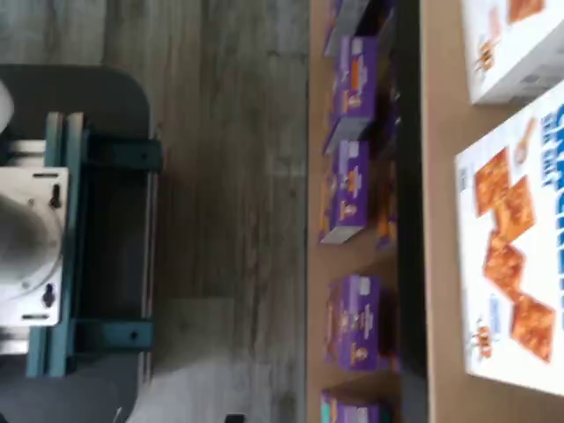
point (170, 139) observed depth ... 1082 mm
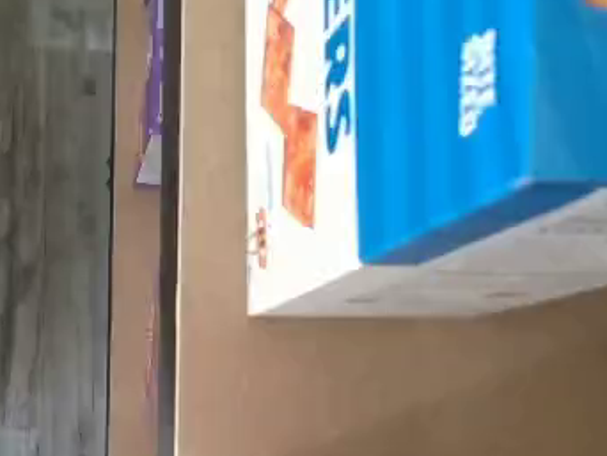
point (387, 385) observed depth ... 331 mm
